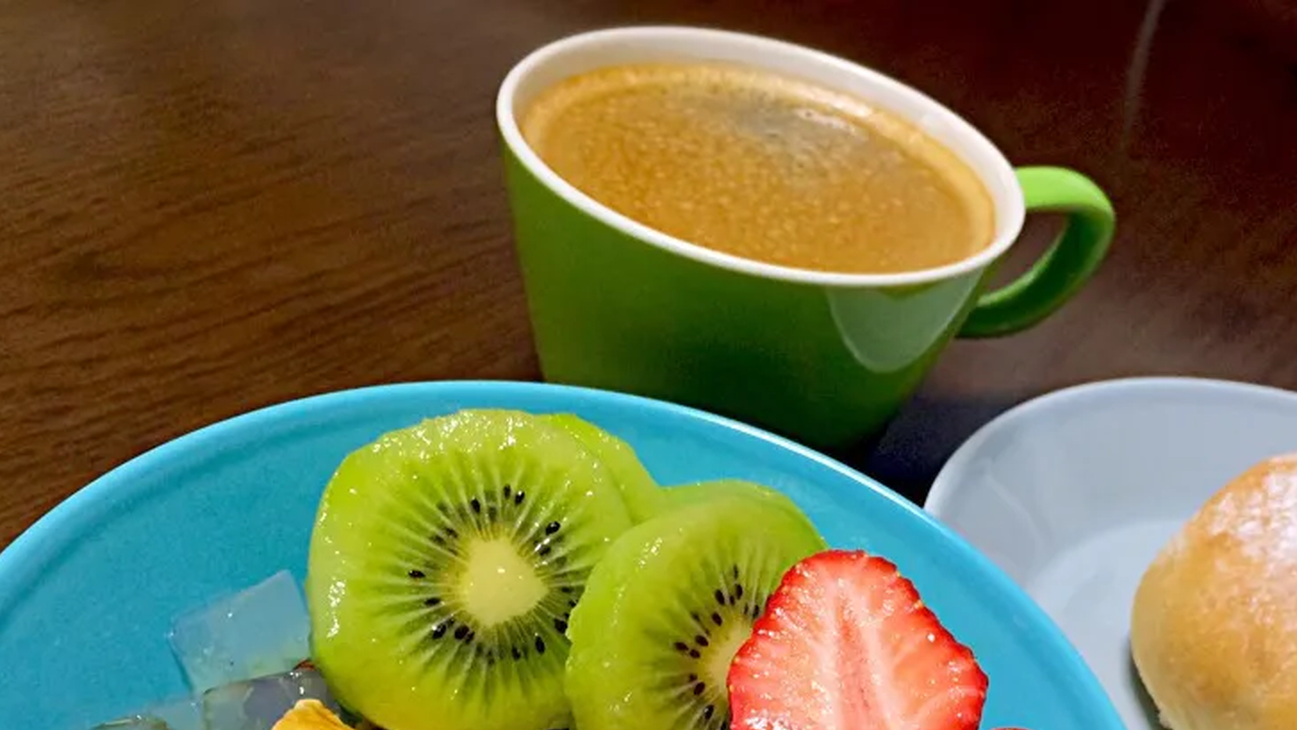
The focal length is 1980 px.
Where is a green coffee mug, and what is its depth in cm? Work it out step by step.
Location: (753, 306)
Endpoints: (518, 241), (1069, 295)
Size in the image = sqrt((1069 - 518)**2 + (295 - 241)**2) = 554 px
Physical size ~ 9.5 cm
Distance = focal length * physical size / size in the image = 1980 * 9.5 / 554 = 34.0 cm
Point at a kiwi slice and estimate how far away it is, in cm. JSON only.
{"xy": [680, 652], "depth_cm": 28.3}
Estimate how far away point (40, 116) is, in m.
0.419
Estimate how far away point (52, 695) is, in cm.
26.6
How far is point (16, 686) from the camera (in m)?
0.261
